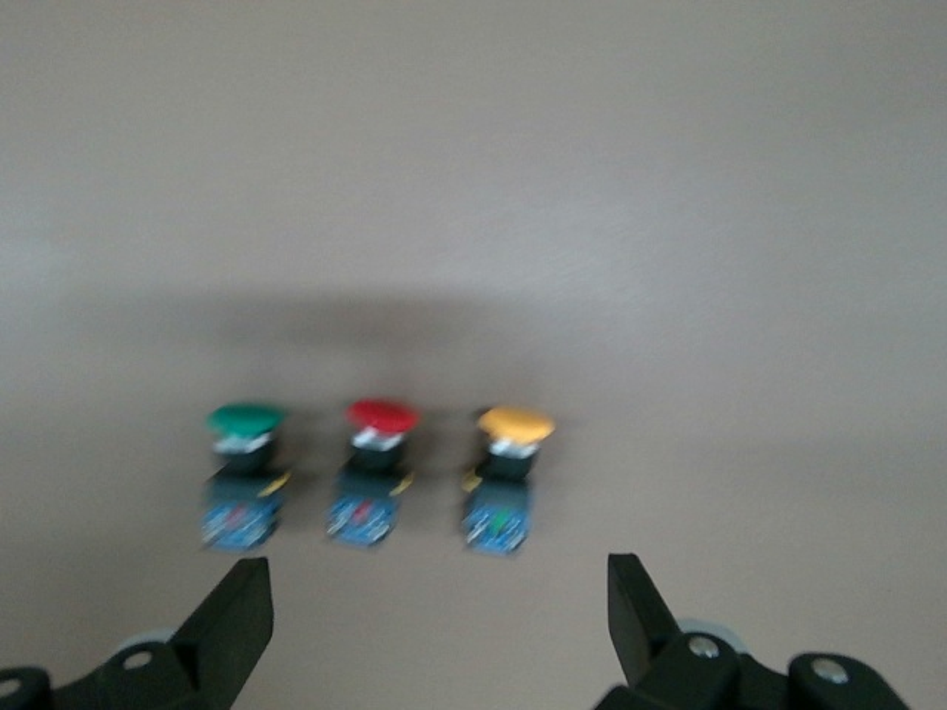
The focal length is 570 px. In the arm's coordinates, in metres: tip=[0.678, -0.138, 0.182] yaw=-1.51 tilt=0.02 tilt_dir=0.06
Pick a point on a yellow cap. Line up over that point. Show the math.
Yellow cap: at (518, 425)
Spot straight below the gripper: (456, 425)
Offset right in the picture ≈ 0.035 m
Offset up in the picture ≈ 0.004 m
Picture right, in the arm's axes = (cos(yaw), sin(yaw)) = (cos(-1.51), sin(-1.51)) = (0.061, -0.998)
Picture up, in the arm's axes = (-sin(yaw), cos(yaw)) = (0.998, 0.061)
Move = offset right · picture right + offset up · picture up = 0.035 · (0.061, -0.998) + 0.004 · (0.998, 0.061) = (0.006, -0.035) m
New position = tip + move = (0.678, -0.138) + (0.006, -0.035) = (0.684, -0.173) m
Distance to move = √(0.006² + (-0.035)²) = 0.036 m
Lined up already (within 0.02 m)? 0.036 ≥ 0.02, so no
